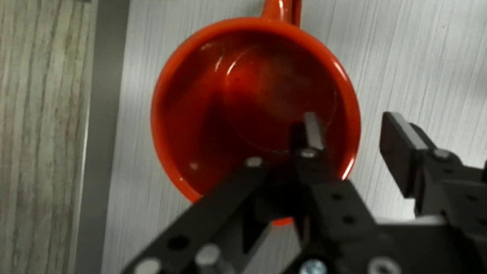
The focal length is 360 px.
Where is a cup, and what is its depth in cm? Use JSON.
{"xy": [252, 74], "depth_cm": 21.0}
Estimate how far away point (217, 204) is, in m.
0.100
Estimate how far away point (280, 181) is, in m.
0.119
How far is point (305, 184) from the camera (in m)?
0.109
